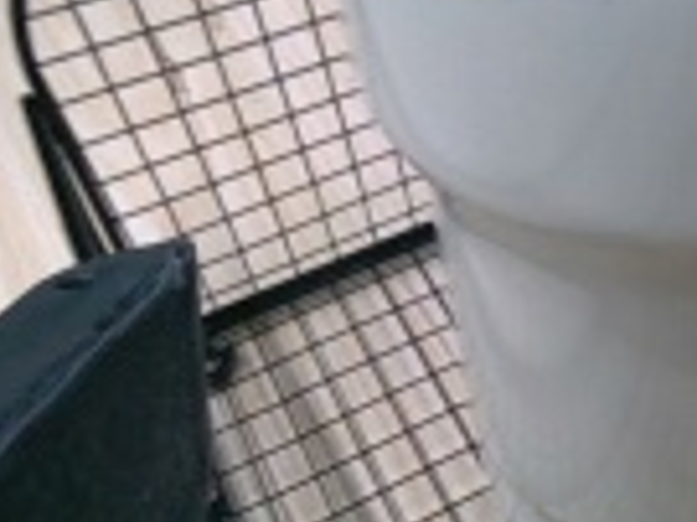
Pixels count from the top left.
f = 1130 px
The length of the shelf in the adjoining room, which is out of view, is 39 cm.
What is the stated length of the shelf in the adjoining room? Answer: 39 cm
Tell me the distance from the camera to the point at 374,188. No need to be exact. Spell it out. Answer: Fifteen inches.
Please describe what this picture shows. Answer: The picture is a blurry close view of a black wire grid with a thicker bar across it, beside a large smooth pale object and a dark angular object, with a light surface behind.
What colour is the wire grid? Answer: The wire grid is black.
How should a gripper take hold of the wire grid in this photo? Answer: It should grasp the grid gently by its thicker bar to avoid bending the thin wires.
